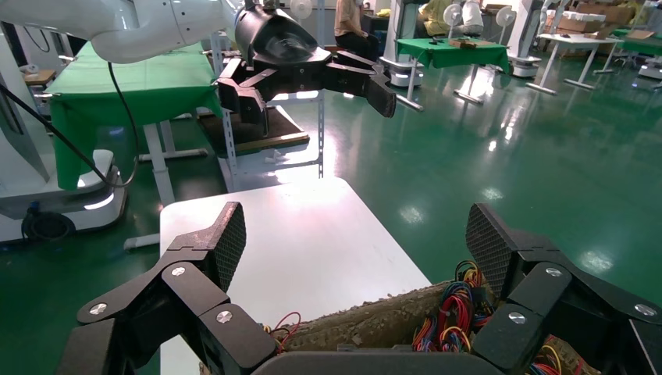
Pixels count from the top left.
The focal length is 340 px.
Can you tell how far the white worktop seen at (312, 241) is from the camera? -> It's 78 centimeters away.
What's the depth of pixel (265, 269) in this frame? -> Its depth is about 71 centimeters.
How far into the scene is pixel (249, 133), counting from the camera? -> About 150 centimeters.
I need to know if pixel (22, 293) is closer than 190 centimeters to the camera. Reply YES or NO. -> YES.
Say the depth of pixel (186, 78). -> Around 117 centimeters.
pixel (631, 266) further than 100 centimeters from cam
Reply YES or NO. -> YES.
